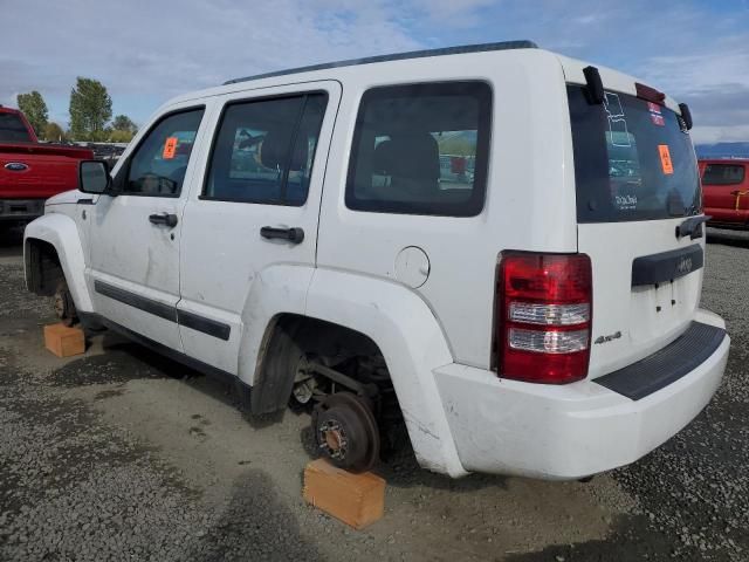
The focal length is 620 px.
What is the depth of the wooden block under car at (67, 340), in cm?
484.4
